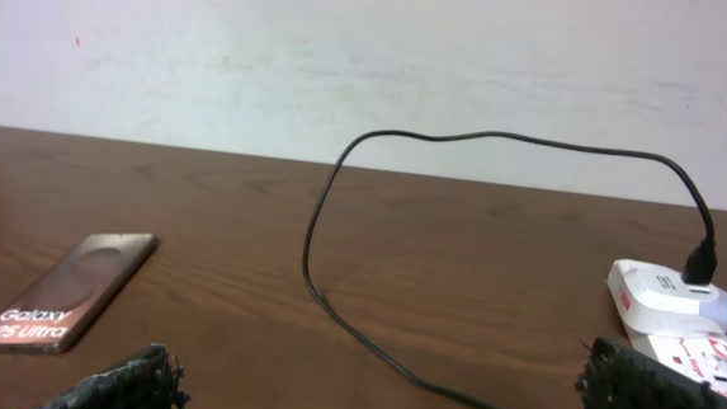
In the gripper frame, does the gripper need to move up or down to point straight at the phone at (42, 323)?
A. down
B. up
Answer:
A. down
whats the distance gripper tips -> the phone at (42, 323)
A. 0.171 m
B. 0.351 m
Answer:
B. 0.351 m
